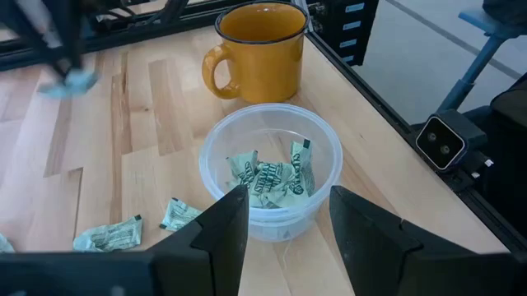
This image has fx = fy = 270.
Looking at the image, how far left or right of the fingertips is the cup at <272, 168>? Report lengths in cm. Answer in JSON. Use signs: + is right. Answer: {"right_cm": -0.5}
What is the projected distance from the fingertips to the cup at <272, 168> along the approach direction? Report lengths in cm. Answer in JSON. Answer: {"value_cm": 10.0}
